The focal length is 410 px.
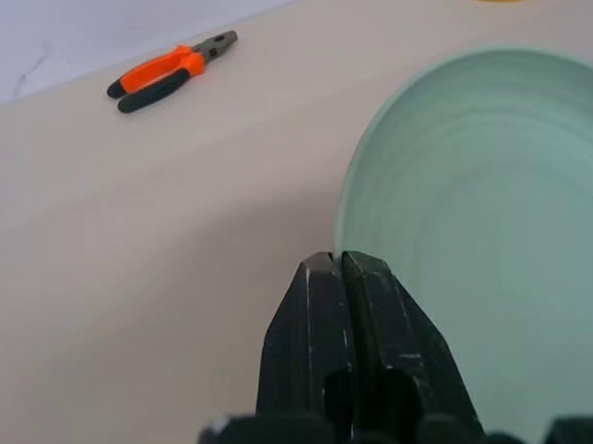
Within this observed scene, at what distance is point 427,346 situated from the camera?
66 millimetres

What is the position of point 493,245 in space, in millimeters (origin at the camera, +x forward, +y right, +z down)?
(139, 69, 8)

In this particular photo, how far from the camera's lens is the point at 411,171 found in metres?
0.140

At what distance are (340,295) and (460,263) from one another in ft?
0.251

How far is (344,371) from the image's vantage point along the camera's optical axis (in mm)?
62

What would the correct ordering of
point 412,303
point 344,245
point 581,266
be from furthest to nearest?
point 581,266
point 344,245
point 412,303

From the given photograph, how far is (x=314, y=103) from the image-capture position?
374 millimetres

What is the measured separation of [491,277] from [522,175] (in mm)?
46

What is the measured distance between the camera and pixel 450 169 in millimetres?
145

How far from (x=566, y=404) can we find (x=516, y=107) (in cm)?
11.0

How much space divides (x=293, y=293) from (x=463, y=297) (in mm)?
78

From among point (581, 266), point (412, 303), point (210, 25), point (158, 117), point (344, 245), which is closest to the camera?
point (412, 303)

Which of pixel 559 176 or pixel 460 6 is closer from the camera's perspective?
pixel 559 176

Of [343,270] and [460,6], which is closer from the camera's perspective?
[343,270]

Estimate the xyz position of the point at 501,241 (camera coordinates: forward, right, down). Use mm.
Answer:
(141, 73, 7)

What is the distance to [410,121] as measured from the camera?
0.467ft

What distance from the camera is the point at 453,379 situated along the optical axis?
62 millimetres

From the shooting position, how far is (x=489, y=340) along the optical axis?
127mm

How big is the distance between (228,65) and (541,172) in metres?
0.347

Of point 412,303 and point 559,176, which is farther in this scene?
point 559,176

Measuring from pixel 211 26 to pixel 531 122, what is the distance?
40.7cm

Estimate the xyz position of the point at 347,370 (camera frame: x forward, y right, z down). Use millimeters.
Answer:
(62, 8, 23)

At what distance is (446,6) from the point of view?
1.484 feet
